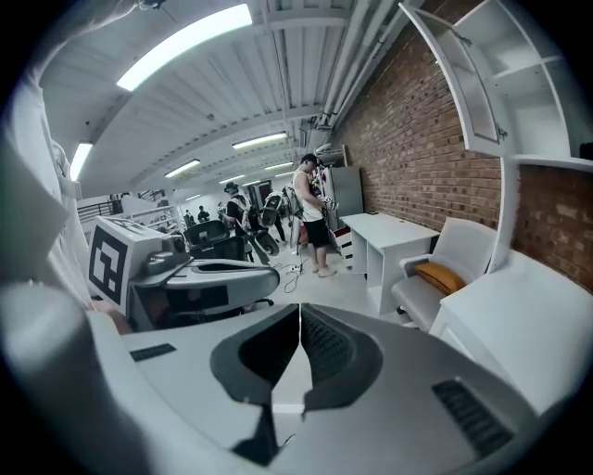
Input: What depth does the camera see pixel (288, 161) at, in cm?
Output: In camera coordinates, pixel (288, 161) has a depth of 374 cm.
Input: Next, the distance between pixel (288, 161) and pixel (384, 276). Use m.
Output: The distance of pixel (288, 161) from pixel (384, 276) is about 3.78 m.
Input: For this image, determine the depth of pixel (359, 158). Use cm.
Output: The distance between the lens and pixel (359, 158) is 209 cm.
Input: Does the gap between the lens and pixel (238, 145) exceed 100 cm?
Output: yes
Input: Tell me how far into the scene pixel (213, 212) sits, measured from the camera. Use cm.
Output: Relative to the camera, pixel (213, 212) sits at a depth of 405 cm.
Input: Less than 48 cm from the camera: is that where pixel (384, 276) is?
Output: no
